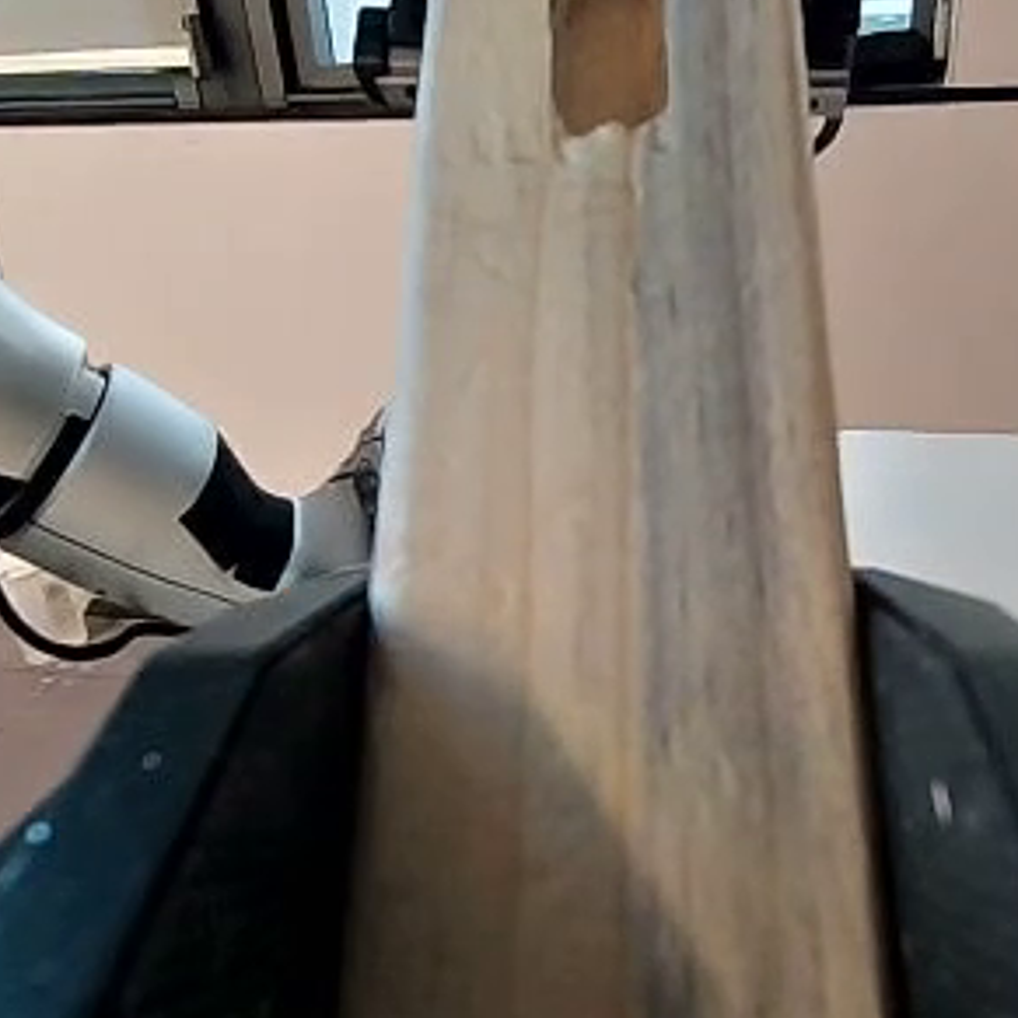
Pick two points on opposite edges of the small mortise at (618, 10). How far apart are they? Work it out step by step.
Actual span ≈ 1.2 cm
Opposite edges: (550, 10), (662, 10)
Apparent span = 662 - 550 = 112 px
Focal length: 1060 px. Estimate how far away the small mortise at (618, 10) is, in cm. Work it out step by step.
Distance = focal length × actual span / apparent span = 1060 × 1.2 / 112 = 11.4 cm
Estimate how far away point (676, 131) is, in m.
0.108
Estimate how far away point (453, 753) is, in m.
0.083
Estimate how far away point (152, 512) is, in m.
0.364
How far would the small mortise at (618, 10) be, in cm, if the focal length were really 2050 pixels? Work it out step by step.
Distance = focal length × actual span / apparent span = 2050 × 1.2 / 112 = 22.0 cm
